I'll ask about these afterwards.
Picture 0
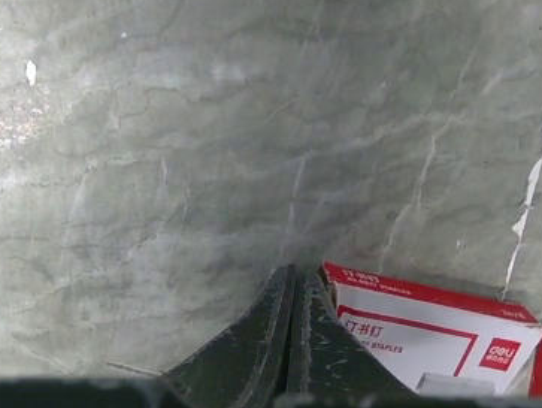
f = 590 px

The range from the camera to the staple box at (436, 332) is 15.4cm.
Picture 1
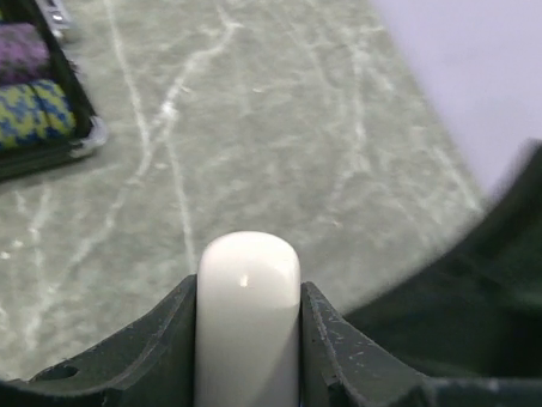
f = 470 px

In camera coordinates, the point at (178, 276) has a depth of 34.5cm.
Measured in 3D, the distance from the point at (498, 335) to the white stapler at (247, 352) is 7.8cm.
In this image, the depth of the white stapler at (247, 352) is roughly 11.7cm.
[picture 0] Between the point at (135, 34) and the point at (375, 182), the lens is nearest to the point at (135, 34).
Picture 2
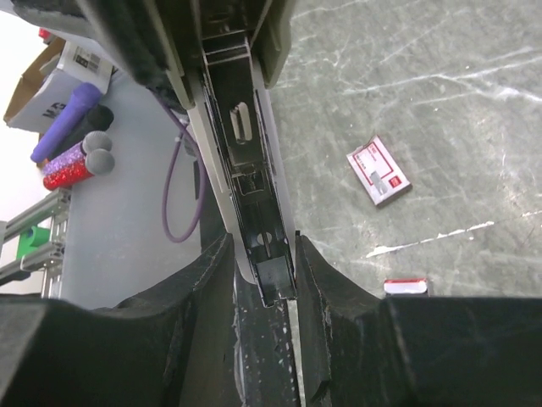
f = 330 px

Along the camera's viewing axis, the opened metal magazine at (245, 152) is 12.4cm out.
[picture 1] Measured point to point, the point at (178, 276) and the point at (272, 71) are 24.7cm apart.
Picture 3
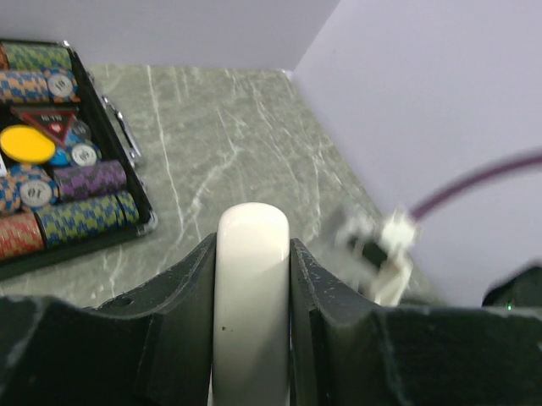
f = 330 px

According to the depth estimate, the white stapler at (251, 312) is 11.6cm from the camera.
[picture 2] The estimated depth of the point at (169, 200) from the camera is 52.4cm.
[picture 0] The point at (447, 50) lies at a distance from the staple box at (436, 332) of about 7.3cm.
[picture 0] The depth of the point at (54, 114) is 12.6cm.
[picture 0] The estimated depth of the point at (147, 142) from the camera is 13.2cm.
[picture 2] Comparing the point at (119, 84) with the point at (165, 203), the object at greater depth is the point at (119, 84).
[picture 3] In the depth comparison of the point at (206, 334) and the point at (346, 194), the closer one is the point at (206, 334).
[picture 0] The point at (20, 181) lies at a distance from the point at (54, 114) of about 1.7cm.
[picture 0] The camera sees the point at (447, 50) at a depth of 13.6cm.
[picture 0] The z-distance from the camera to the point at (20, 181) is 13.1cm.
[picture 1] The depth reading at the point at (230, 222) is 38.7cm.
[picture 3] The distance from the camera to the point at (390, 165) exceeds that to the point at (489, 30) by 17.4cm.
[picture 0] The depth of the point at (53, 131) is 12.8cm.
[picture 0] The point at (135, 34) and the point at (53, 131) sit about 2.7cm from each other.
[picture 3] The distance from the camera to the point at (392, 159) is 66.7cm.
